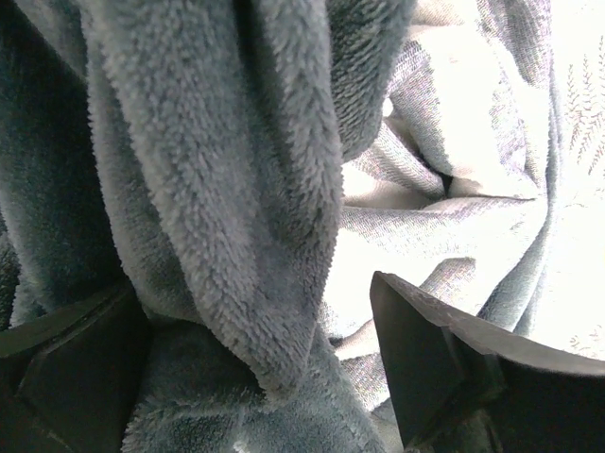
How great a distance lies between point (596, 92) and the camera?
1.011 feet

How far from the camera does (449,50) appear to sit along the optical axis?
0.170 meters

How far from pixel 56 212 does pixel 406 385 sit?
0.106m

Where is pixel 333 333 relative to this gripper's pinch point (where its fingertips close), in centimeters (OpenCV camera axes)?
(2.6, 2.9, 3.9)

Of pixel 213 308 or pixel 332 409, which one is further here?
pixel 332 409

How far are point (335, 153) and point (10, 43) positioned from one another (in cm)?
8.0

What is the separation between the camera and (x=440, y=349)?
0.091 metres

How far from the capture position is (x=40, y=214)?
102mm

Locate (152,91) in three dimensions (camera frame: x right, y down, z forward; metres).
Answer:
(-0.025, -0.023, 0.066)

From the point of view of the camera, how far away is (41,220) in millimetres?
102

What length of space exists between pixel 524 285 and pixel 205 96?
258 mm

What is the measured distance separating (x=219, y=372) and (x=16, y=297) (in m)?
0.061

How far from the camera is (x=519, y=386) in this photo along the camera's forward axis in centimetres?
6.3

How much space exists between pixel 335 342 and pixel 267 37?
0.150m

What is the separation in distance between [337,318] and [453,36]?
0.128 metres

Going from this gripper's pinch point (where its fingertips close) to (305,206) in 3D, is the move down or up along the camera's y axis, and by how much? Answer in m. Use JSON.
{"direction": "up", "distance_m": 0.025}

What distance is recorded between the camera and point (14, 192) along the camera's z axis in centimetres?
9.9

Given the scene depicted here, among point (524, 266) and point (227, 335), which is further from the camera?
point (524, 266)

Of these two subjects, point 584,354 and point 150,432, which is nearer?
point 150,432

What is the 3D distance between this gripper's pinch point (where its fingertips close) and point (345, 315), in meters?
0.054

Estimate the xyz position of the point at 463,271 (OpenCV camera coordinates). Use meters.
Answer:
(0.085, 0.024, 0.220)

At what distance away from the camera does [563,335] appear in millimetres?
340

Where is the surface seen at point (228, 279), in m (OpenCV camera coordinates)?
(-0.015, 0.011, 0.083)

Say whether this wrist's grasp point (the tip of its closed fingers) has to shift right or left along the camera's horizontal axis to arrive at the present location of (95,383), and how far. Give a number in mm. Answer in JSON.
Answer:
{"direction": "left", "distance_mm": 34}

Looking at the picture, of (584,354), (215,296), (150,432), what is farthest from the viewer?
(584,354)

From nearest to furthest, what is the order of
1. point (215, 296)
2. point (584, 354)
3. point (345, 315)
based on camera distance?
point (215, 296), point (345, 315), point (584, 354)

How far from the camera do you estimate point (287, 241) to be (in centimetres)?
9.3
